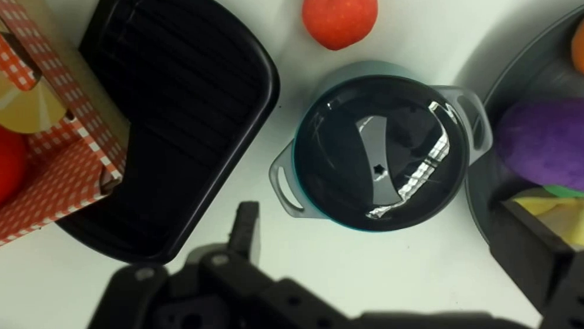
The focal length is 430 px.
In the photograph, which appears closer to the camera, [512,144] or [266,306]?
[266,306]

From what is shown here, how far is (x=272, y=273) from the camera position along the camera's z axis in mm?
437

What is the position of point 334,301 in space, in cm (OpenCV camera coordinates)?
(4.3, 14.1, 44.4)

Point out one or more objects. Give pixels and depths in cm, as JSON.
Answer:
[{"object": "toy strawberry", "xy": [339, 10], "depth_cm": 29.1}, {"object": "lid", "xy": [333, 153], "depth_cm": 28.6}, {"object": "red checkered basket", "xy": [107, 151], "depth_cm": 27.1}, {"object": "black tray", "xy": [188, 66], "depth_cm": 36.3}]

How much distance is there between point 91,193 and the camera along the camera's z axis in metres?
0.271

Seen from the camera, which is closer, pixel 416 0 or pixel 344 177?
pixel 344 177

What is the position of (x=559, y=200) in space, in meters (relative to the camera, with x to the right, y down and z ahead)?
(0.203, 0.028, 0.330)

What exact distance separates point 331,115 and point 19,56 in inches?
7.15

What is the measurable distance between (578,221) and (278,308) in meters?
0.308

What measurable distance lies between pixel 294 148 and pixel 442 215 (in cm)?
17.7

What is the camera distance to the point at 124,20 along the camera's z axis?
34.8 centimetres

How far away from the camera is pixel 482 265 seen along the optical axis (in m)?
0.411

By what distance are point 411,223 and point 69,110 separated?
23.1 centimetres

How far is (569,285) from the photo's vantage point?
9.8 cm

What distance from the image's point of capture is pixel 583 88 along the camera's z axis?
1.093 feet

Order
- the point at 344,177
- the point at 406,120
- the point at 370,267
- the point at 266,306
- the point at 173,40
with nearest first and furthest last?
1. the point at 266,306
2. the point at 406,120
3. the point at 344,177
4. the point at 173,40
5. the point at 370,267

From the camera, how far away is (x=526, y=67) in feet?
1.062

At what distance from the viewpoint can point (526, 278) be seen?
0.136 metres
